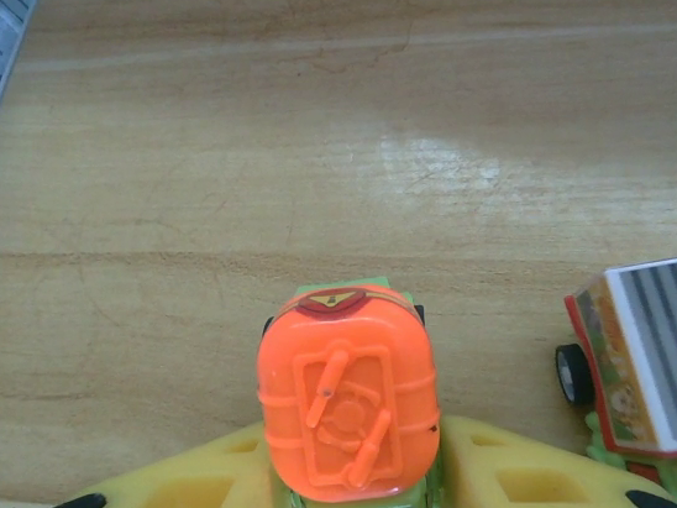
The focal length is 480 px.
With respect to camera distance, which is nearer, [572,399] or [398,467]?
[398,467]

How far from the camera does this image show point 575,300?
0.304 ft

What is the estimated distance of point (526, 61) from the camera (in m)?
0.135

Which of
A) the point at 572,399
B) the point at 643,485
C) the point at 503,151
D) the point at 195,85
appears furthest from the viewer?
the point at 195,85

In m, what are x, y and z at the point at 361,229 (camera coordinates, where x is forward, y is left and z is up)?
(0.128, -0.006, 0.007)

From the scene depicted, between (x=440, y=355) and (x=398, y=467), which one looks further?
(x=440, y=355)

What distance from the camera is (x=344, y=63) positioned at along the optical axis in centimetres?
14.7

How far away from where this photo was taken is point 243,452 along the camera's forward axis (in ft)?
0.252

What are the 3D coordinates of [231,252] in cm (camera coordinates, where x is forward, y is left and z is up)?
(13.3, 2.9, 0.0)

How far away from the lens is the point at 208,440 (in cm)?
11.7

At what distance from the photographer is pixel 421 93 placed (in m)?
0.138

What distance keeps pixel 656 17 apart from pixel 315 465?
14.8cm

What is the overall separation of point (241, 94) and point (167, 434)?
10.0cm

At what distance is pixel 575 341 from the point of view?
108 mm

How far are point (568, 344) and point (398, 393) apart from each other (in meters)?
0.061

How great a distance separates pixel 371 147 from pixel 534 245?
51 millimetres

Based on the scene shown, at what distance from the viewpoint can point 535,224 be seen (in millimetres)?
119

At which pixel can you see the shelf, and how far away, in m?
(335, 122), 0.140 m
